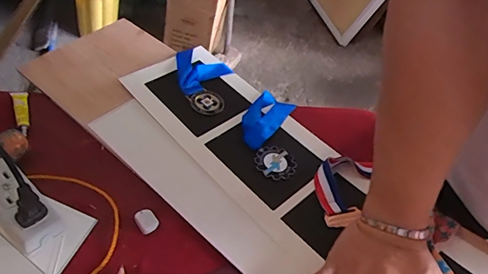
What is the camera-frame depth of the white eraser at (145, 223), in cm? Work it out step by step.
Opposite edges: (139, 210), (153, 231)
True size across the line of sight: about 2.7 cm
Apparent size = sqrt((153 - 139)^2 + (231 - 210)^2) = 25 px
Focal length: about 400 px
Distance = focal length * true size / apparent size = 400 * 2.7 / 25 = 43.2 cm
